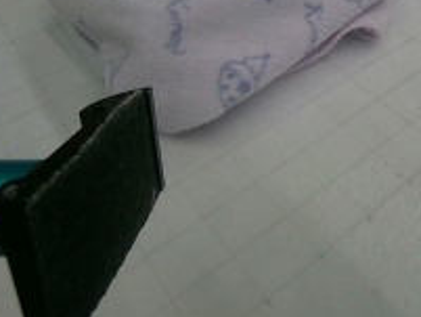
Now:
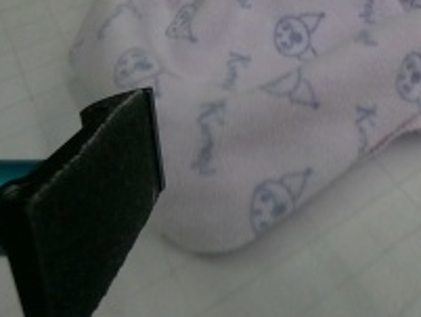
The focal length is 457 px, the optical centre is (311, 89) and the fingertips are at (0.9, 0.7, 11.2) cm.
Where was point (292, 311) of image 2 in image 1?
[262, 170]
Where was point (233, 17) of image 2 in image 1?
out of view
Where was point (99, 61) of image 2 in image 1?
out of view
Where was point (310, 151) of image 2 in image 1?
[267, 38]
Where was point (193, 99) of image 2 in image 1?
out of view
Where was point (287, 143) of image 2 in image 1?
[247, 30]
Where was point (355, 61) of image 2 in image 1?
out of view
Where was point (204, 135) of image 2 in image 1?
[173, 19]
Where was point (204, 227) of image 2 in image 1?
[179, 102]
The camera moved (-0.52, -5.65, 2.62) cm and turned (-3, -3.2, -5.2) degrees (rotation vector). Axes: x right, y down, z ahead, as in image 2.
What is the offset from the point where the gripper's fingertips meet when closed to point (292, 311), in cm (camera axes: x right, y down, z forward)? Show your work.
In image 1: (262, 170)
Lens distortion: small
With the camera's turn undone = (262, 170) rotated by (3, 3.2, 5.2) degrees = (282, 142)
Parallax in y = 142 − 311 = -169 px
Pixels from centre = 142 − 89 = 53 px
Depth = (focal length × move down − pixels from centre × move ahead) ÷ parallax = (457 × (-5.65) − 53 × 2.62) ÷ (-169) = (-2582.05 − 138.86) ÷ (-169) = -2720.91 ÷ (-169) = 16.1 cm
Right of the camera = (x − centre x) × depth ÷ focal length = (292 − 311) × 16.1 ÷ 457 = -0.7 cm
Down from the camera = (y − centre y) × depth ÷ focal length = (311 − 89) × 16.1 ÷ 457 = 7.8 cm
Offset = (right, down, depth) − fingertips = (-0.7, 7.8, 16.1) − (0.9, 0.7, 11.2) = (-1.6, 7.1, 4.9) cm
Between the fingers? no
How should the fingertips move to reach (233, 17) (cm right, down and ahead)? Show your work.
In image 1: out of view, so can't triangulate
Depth ≈ 21.0 cm
Right of the camera = (x − centre x) × depth ÷ focal length = (233 − 311) × 21.0 ÷ 457 = -3.6 cm
Down from the camera = (y − centre y) × depth ÷ focal length = (17 − 89) × 21.0 ÷ 457 = -3.3 cm
Offset = (right, down, depth) − fingertips = (-3.6, -3.3, 21.0) − (0.9, 0.7, 11.2) = (-4.5, -4.0, 9.8) cm
Between the fingers? no
